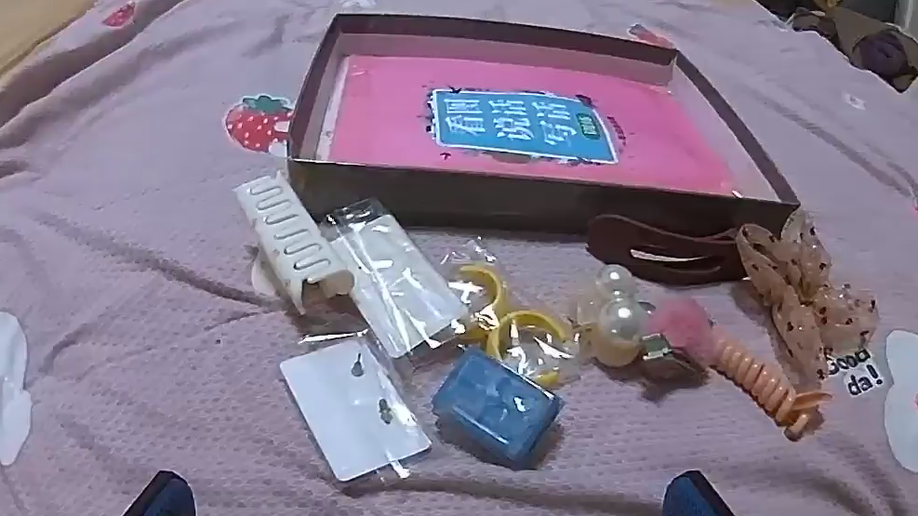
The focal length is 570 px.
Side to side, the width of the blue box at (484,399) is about 4.4 cm.
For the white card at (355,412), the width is 3.9 cm.
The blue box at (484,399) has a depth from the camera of 21.7 cm.
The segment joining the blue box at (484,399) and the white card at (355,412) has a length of 5.1 cm.
